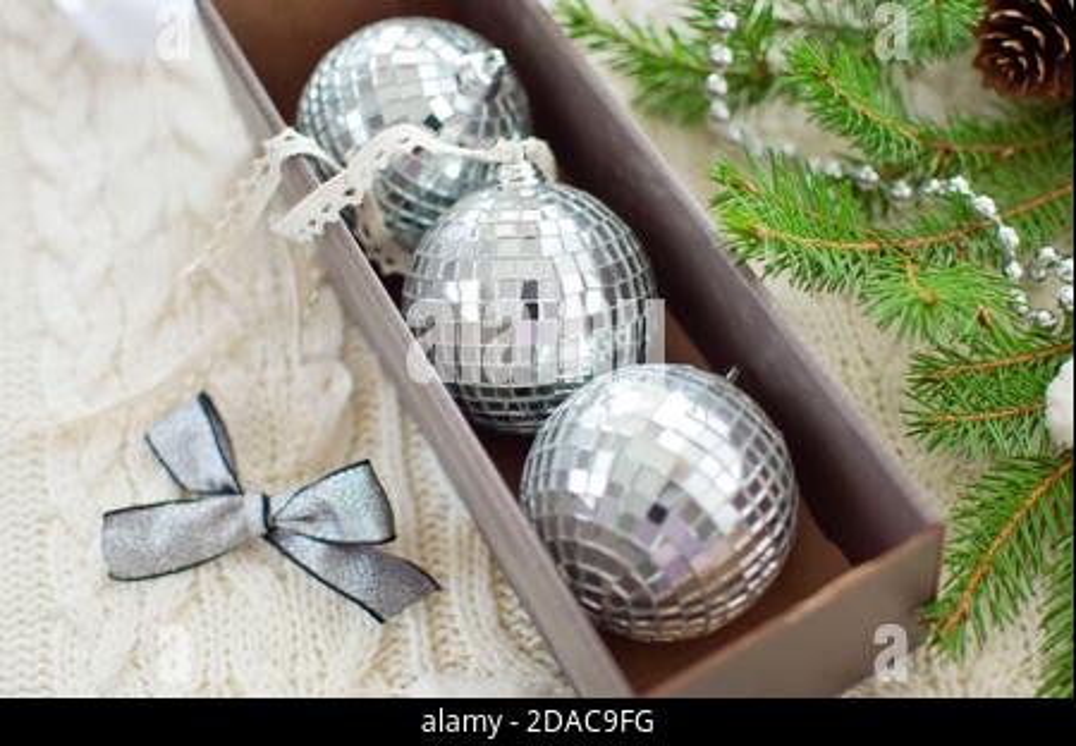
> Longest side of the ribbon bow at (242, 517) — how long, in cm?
8.3
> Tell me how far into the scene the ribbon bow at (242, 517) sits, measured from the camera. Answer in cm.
53.9
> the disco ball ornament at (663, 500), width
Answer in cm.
6.0
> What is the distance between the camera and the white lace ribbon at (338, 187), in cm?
53.5
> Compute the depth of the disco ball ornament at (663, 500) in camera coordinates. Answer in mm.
473
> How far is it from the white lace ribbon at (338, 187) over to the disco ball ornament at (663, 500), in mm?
121
